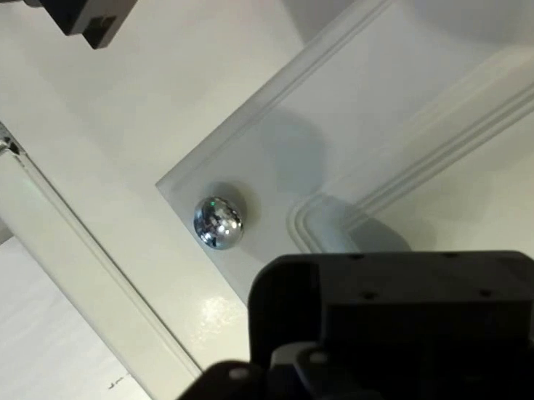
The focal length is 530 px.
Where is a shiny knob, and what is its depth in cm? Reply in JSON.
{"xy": [218, 221], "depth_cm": 32.3}
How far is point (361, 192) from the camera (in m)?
0.28
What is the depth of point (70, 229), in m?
0.84
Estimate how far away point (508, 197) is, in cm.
25.5
